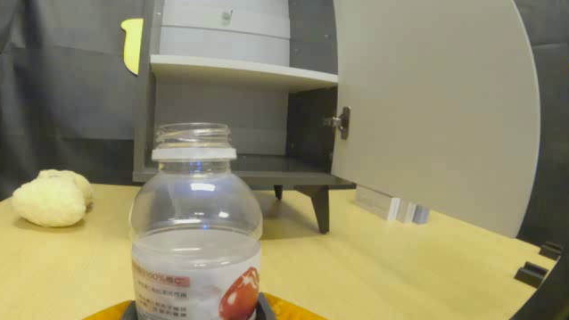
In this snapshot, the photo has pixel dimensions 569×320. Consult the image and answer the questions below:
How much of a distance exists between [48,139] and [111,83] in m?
0.36

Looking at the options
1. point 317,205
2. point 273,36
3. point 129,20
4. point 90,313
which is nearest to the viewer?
point 90,313

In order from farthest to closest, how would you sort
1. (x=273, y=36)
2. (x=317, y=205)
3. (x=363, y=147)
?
(x=273, y=36) → (x=317, y=205) → (x=363, y=147)

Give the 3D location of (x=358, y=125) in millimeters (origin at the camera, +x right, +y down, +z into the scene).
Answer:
(134, -66, 489)

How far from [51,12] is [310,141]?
4.157 feet

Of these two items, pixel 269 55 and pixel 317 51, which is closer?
pixel 317 51

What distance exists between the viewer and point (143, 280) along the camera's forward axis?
9.9cm

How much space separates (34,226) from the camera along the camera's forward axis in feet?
1.21

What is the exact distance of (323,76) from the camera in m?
0.52

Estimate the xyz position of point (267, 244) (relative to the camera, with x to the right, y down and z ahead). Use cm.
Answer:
(-2.4, 17.5, 50.4)

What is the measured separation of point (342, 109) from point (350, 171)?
133 mm

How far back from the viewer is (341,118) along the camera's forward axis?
0.52 metres

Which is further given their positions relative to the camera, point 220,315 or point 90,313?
point 90,313

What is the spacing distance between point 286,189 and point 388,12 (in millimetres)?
673

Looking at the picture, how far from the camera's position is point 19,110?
2.347ft

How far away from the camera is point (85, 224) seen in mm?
445

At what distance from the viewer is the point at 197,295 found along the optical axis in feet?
0.33

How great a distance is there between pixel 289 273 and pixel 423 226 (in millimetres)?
482

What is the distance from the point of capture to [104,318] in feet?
0.31

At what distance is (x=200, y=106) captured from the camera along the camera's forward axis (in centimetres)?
69.7

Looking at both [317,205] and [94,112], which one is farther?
[94,112]

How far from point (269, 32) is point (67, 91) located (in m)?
0.79

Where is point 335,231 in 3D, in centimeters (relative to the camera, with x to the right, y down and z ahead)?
(12.1, 17.5, 61.1)
